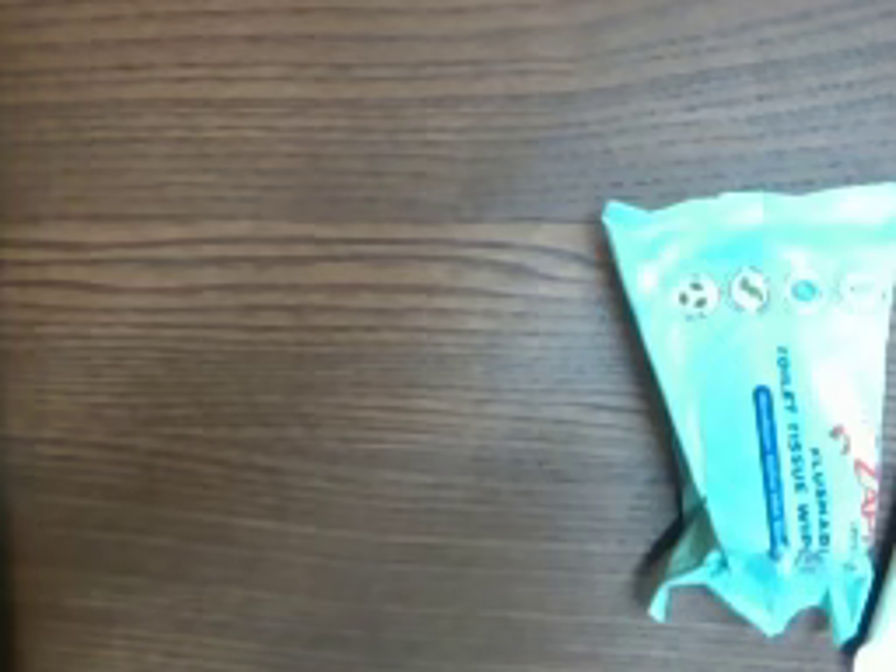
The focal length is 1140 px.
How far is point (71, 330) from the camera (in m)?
0.38
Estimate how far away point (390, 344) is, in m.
0.36
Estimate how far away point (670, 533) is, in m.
0.34
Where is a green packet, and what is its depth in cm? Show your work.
Location: (754, 271)
Endpoints: (754, 192), (783, 629)
Span in the image = √((783 − 754)² + (629 − 192)²) = 438 px
Actual span ≈ 12.2 cm
Distance = focal length × actual span / span in the image = 1140 × 12.2 / 438 = 31.8 cm
